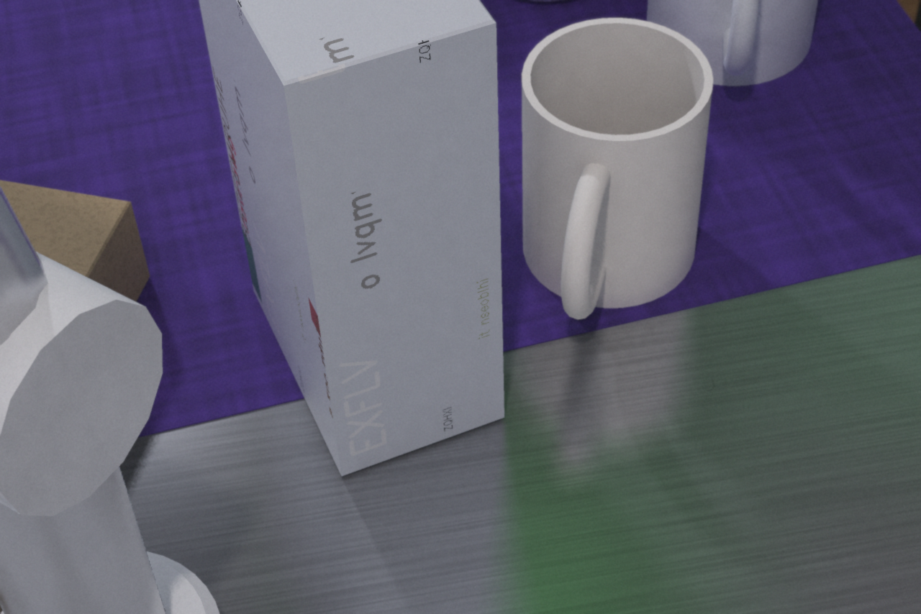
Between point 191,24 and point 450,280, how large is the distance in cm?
27.6

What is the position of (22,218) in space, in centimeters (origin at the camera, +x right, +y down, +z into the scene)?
(-15.9, -3.2, 58.5)

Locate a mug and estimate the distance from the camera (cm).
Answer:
[611, 170], 55.0 cm

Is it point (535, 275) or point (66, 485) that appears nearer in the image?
point (66, 485)

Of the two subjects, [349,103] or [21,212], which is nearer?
[349,103]

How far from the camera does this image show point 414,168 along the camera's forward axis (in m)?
0.465

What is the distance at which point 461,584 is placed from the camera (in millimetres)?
523

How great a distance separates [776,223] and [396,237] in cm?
20.5

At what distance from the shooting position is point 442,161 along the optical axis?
0.467 m

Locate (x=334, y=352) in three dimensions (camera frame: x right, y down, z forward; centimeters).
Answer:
(-3.9, 1.4, 50.6)

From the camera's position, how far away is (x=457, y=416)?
55.6 cm

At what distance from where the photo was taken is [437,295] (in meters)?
0.507

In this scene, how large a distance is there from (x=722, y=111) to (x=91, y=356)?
0.378 metres

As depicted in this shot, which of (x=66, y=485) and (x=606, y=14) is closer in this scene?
(x=66, y=485)

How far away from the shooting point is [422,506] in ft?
1.787

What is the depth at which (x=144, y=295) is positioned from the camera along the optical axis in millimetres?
613

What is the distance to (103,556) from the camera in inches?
16.38

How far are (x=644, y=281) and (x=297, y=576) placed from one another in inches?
6.63
